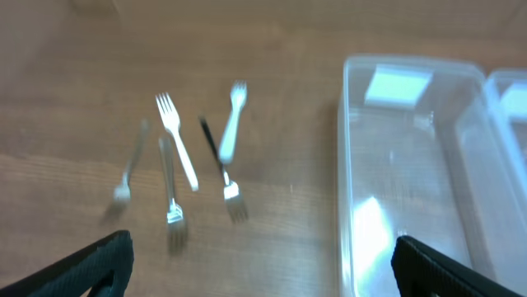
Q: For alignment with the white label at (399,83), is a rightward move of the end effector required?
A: yes
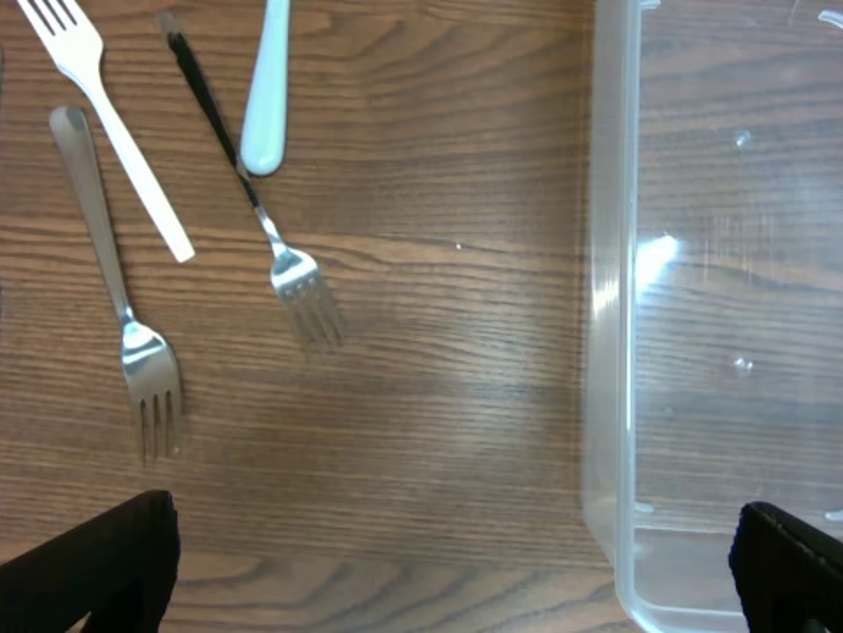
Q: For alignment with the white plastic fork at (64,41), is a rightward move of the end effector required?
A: no
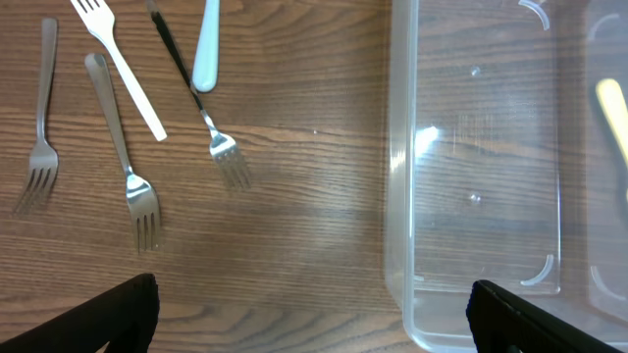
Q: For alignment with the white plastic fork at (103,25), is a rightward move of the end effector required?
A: no
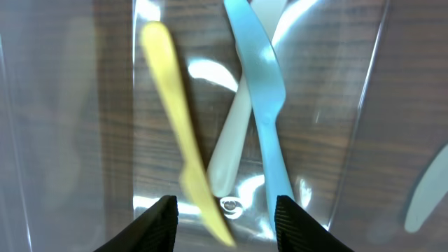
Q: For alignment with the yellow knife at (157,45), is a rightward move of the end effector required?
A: no
